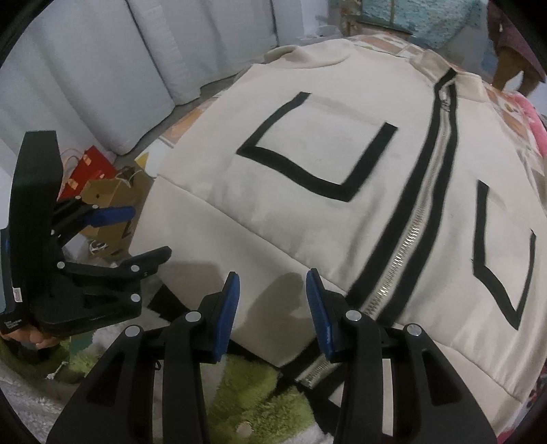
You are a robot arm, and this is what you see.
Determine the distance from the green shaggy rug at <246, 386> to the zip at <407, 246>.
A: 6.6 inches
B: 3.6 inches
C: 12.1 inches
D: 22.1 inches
A
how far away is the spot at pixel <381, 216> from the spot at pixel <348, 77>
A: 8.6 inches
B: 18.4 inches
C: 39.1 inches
A
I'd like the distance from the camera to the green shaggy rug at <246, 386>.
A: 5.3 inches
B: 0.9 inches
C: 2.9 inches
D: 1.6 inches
A
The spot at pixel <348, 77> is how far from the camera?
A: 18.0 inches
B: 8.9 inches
B
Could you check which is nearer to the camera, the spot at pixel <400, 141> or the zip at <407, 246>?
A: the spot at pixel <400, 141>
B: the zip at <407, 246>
B
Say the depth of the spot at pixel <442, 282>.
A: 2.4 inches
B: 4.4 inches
B
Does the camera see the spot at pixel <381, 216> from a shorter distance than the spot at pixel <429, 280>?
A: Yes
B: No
B
